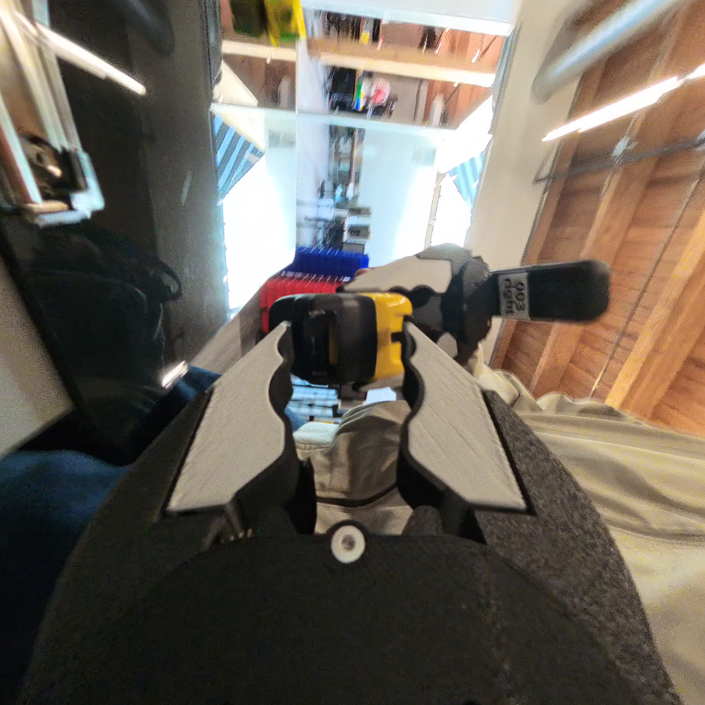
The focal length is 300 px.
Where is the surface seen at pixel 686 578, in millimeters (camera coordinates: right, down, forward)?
(190, 129, 168)

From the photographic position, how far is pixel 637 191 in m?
2.621

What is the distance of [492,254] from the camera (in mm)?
3962

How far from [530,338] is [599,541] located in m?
4.513

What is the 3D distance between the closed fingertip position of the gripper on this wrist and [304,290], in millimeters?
2989

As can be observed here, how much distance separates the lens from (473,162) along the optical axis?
371.9 cm

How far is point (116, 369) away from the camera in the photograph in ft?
0.416

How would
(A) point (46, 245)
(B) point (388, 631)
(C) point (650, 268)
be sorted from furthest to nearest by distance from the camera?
(C) point (650, 268)
(A) point (46, 245)
(B) point (388, 631)

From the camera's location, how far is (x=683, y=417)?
231.1 centimetres

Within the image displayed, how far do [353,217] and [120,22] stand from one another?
404.0 centimetres

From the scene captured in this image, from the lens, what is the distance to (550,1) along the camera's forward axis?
2.855m

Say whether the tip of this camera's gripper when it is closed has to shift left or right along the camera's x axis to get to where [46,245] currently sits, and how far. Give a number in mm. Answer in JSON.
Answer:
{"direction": "left", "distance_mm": 97}

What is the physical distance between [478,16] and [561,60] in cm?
92.2

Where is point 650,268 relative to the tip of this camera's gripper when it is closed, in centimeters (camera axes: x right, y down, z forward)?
(254.2, -70.4, 236.7)

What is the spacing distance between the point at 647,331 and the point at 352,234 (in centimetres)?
310.0

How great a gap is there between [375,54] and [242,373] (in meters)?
5.672

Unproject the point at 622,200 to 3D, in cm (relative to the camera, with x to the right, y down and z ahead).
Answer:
(242.6, -136.4, 265.7)

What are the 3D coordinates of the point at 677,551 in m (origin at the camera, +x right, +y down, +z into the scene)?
(0.206, 0.126, 0.188)

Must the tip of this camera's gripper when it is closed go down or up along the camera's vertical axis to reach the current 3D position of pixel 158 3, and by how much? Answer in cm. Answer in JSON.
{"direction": "up", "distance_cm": 14.5}

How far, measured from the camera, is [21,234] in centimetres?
8.7

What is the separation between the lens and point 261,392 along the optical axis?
90mm

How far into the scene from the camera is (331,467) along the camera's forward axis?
0.878ft

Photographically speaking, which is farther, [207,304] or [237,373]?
[207,304]

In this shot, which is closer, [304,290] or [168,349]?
[168,349]

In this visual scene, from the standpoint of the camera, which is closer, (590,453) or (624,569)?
(624,569)

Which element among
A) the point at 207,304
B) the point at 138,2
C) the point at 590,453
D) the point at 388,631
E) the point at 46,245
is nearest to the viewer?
the point at 388,631

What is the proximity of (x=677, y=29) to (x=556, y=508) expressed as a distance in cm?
396.5
